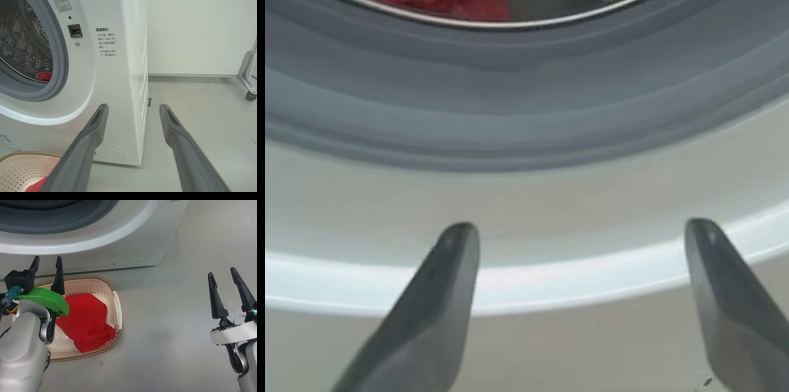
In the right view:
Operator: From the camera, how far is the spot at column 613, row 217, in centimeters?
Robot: 22.4 cm.
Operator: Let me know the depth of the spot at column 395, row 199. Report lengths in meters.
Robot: 0.207 m.
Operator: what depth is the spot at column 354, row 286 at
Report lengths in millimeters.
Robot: 228 mm.
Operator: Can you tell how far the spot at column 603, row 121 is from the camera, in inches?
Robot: 7.1 in.
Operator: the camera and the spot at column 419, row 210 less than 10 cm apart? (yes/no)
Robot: No.
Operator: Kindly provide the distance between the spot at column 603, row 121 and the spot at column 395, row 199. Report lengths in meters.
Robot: 0.086 m.
